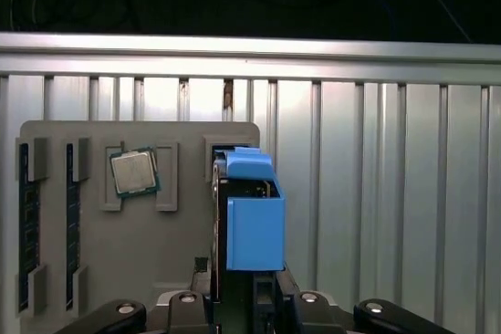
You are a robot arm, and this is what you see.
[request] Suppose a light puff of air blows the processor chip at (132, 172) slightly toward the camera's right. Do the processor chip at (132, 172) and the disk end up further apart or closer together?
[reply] closer together
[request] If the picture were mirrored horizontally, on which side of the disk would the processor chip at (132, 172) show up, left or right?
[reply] right
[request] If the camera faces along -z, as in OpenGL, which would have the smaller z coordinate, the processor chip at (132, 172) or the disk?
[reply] the processor chip
